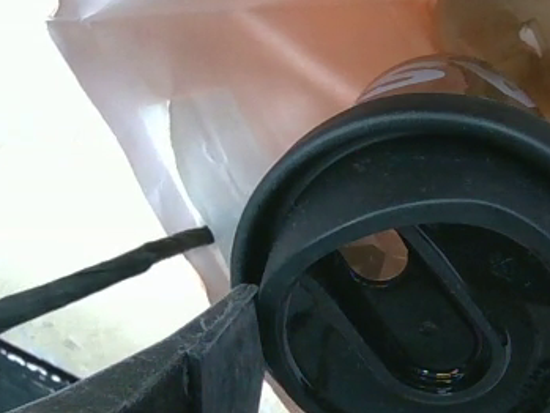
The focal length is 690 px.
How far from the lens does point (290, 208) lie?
0.474ft

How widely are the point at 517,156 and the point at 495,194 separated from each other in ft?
0.040

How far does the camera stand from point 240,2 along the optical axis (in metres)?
0.182

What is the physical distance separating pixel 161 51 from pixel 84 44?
0.055 ft

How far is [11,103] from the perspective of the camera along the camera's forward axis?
0.475 m

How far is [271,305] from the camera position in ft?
0.454

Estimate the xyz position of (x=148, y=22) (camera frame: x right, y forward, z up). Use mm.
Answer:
(-28, 171, 42)

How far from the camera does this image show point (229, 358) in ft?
0.400

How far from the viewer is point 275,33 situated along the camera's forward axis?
0.620ft

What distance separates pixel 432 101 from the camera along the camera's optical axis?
131 millimetres

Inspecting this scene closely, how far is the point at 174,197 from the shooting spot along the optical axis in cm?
17.8

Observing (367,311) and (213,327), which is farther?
(367,311)

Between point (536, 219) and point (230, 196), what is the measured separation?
86 mm

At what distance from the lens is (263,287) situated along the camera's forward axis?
0.449 ft

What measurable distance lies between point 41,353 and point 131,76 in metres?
0.364

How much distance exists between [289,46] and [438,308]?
87mm

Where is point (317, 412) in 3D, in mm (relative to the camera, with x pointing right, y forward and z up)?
(10, 154, -46)

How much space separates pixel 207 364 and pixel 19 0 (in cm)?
40.9

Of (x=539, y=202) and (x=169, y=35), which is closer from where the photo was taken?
(x=539, y=202)

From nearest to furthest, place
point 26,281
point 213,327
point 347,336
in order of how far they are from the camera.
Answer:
point 213,327, point 347,336, point 26,281

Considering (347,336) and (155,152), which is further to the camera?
(155,152)

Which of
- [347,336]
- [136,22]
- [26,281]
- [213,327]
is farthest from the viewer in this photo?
[26,281]

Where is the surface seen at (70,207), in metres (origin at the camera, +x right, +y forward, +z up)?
(-0.125, 0.474, -0.001)
